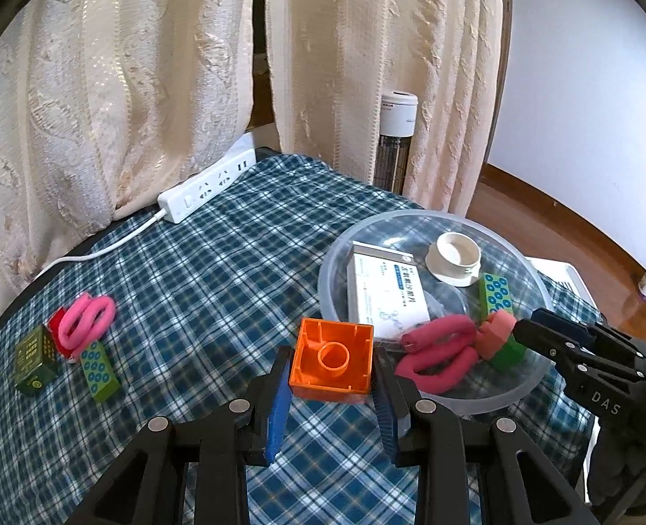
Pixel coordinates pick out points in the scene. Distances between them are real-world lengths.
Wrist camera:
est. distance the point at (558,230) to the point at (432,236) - 225 cm
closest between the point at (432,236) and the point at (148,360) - The point at (148,360)
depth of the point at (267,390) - 9 cm
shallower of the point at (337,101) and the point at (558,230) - The point at (337,101)
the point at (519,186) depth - 194 cm
